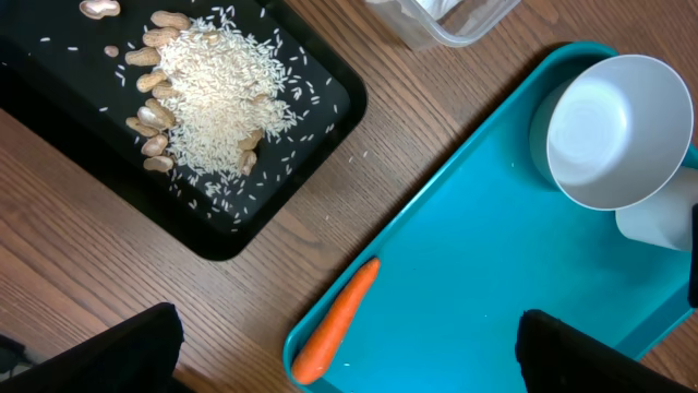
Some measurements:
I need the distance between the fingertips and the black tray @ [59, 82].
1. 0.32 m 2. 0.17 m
1

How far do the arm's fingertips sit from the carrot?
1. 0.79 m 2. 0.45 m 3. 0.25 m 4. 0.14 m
3

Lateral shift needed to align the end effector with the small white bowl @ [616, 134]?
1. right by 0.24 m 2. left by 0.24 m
1

